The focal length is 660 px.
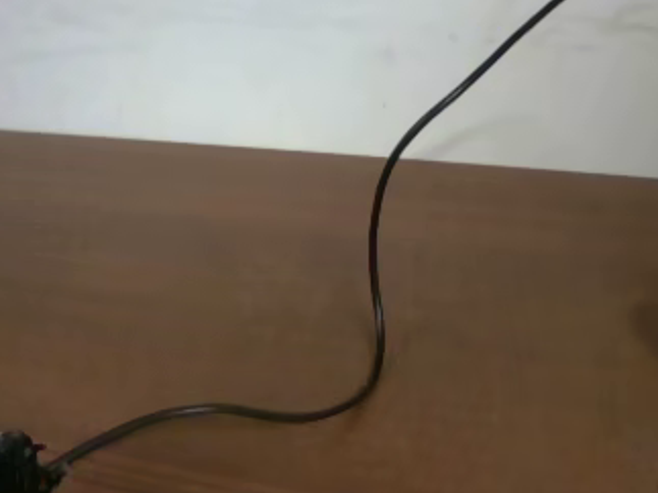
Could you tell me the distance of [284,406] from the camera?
13.75 inches

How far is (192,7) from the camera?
1.964 ft

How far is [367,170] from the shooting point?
0.607m

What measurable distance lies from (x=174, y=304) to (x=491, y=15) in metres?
0.353

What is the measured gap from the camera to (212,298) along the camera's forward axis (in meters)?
0.436

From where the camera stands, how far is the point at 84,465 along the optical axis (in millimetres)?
319

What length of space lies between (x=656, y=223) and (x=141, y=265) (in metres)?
0.398

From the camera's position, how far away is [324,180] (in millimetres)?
590

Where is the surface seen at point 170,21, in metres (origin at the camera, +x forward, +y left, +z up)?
(0.609, 0.146, 0.207)

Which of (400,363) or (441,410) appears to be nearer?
(441,410)

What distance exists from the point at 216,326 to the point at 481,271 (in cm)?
18.4

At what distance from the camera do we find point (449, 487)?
0.303 m

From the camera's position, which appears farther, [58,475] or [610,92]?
[610,92]

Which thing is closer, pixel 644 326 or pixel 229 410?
pixel 229 410

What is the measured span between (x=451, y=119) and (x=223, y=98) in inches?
8.58

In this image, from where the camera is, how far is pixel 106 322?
41.4 cm

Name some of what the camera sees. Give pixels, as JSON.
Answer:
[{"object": "cable", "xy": [373, 251]}]

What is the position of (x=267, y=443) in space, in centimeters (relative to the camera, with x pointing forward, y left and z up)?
(32.9, 3.0, -9.6)
